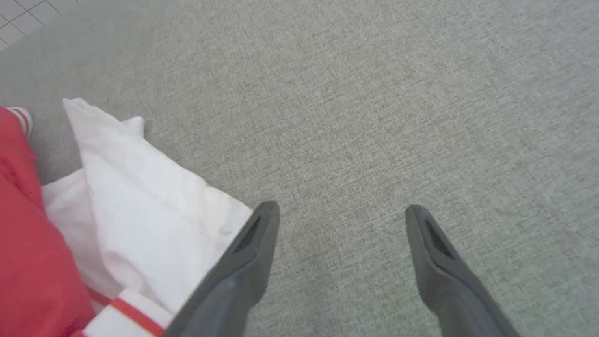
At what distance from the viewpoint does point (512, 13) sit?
15.3 cm

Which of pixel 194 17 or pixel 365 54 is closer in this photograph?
pixel 365 54

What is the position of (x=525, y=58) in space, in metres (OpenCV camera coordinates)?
(0.106, -0.052, 0.141)

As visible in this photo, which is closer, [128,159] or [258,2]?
[128,159]

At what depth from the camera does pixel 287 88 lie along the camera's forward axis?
16.7 cm

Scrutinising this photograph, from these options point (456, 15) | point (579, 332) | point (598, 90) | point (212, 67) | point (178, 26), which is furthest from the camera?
point (178, 26)

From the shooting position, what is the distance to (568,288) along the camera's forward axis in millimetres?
100

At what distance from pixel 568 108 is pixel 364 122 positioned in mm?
87

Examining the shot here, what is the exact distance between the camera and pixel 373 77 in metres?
0.156

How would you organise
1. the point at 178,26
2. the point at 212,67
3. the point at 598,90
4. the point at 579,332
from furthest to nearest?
the point at 178,26, the point at 212,67, the point at 598,90, the point at 579,332

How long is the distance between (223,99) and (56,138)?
10.8cm

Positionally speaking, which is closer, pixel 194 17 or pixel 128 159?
pixel 128 159

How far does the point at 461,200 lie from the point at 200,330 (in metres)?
0.104

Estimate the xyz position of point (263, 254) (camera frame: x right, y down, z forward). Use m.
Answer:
(-0.010, 0.024, 0.089)

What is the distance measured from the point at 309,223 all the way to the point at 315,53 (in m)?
0.094

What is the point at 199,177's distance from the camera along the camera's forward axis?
0.156m

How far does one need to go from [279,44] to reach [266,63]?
0.048ft

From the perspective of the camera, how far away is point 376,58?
161mm

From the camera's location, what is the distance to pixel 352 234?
127 mm

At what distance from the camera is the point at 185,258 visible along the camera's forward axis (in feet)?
0.443

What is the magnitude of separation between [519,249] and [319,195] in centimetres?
8.0

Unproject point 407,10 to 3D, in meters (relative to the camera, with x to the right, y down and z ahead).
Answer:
(0.059, -0.086, 0.171)

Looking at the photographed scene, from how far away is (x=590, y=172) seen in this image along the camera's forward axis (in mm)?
113
